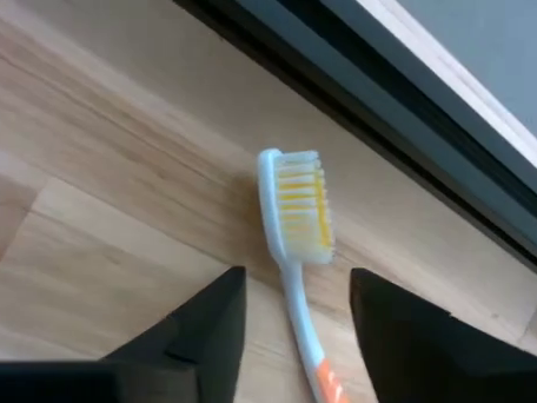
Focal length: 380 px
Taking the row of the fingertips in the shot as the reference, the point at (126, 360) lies below it.
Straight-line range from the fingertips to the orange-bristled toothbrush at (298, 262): 0.7 cm.
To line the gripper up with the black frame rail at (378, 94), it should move 2.0 cm right and 5.1 cm up.
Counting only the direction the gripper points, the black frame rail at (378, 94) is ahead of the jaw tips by 0.9 cm.
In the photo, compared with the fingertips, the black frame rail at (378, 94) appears higher.
